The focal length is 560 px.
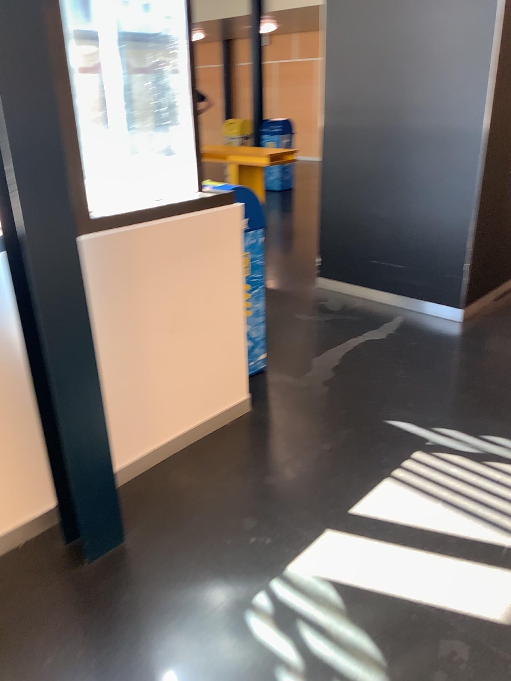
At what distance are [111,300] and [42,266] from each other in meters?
0.58

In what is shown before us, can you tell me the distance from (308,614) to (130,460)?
1010 millimetres

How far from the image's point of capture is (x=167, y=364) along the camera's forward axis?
2.46m

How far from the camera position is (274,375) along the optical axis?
3266mm

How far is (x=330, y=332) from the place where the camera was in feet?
12.4

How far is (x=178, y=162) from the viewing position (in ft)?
7.90

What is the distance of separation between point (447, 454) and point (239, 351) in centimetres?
110

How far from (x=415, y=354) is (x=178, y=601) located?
2.17 m

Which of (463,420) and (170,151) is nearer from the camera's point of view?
(170,151)

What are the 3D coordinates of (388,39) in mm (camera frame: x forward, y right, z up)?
(3588, 853, 1864)

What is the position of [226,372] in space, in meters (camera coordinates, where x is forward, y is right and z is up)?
(2.81, -0.14, -0.20)

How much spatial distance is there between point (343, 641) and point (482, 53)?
315 centimetres

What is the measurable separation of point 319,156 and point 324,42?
763 mm

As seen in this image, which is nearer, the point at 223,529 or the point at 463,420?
the point at 223,529

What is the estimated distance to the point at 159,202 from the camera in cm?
238

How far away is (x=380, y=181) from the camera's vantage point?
393 cm

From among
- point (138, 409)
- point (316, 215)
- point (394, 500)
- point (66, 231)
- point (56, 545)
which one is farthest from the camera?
point (316, 215)

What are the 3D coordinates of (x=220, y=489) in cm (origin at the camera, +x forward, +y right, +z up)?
(234, -14, -65)

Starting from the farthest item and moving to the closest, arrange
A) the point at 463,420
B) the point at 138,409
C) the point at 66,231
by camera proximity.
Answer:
1. the point at 463,420
2. the point at 138,409
3. the point at 66,231

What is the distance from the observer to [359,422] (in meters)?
2.78

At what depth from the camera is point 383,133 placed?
12.5 ft

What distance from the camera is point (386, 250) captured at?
4082 mm

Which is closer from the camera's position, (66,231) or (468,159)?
(66,231)
